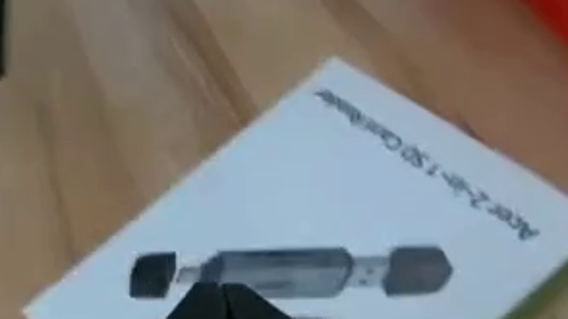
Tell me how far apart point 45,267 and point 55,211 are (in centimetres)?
2.1

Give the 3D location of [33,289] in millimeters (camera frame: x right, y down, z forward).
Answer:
(-77, 40, 182)

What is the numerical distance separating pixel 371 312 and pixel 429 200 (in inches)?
1.23

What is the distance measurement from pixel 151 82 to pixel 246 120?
1.71 inches

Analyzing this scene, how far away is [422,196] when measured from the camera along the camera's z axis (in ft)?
0.518

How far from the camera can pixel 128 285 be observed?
0.158 meters

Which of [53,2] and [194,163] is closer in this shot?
[194,163]

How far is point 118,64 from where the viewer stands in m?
0.234

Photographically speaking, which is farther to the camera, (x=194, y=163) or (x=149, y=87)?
(x=149, y=87)

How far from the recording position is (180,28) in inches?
9.36

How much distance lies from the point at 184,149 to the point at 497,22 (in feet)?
0.333

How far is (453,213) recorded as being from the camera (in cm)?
15.4

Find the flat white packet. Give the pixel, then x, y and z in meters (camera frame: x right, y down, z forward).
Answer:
(329, 263), at (0.010, 0.025, 0.151)

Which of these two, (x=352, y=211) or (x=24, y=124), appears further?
(x=24, y=124)

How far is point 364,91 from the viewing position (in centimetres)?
18.2

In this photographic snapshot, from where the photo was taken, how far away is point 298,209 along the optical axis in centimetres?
16.2

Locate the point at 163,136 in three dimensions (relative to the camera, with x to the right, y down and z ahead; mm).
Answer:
(-41, -8, 208)

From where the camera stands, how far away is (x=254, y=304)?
96mm
